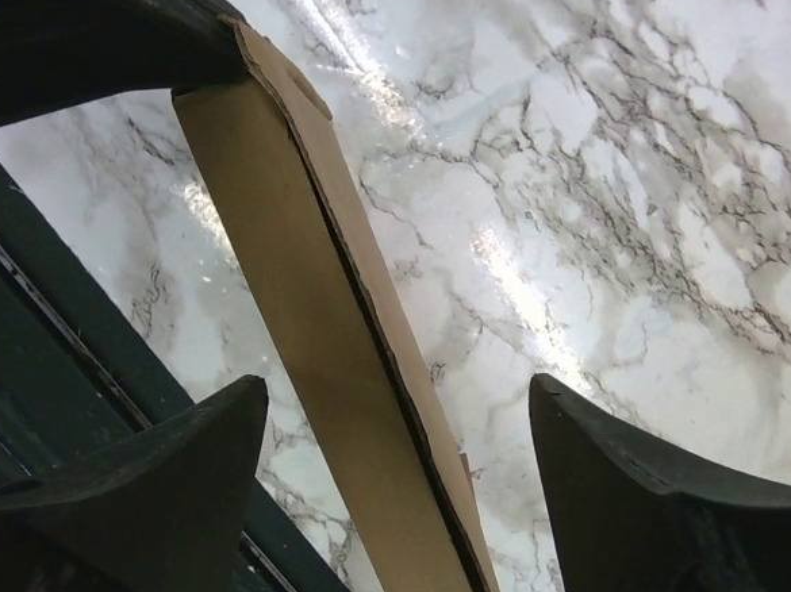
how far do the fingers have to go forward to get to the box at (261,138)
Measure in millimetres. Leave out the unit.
47

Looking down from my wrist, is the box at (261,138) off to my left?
yes

